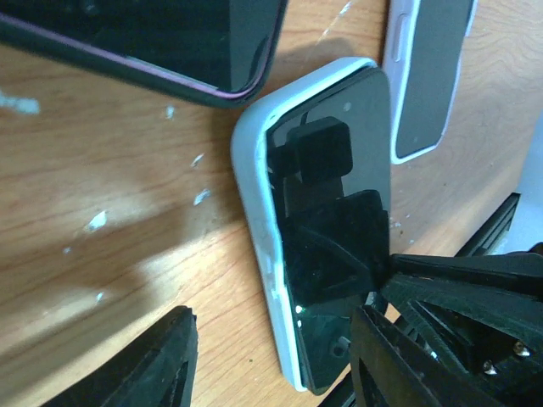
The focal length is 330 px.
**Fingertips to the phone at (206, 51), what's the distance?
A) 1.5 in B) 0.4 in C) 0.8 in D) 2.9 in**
D

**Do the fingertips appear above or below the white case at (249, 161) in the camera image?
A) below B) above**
A

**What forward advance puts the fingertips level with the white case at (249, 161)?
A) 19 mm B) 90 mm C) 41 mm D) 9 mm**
A

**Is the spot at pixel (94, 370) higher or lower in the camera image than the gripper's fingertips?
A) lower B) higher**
A

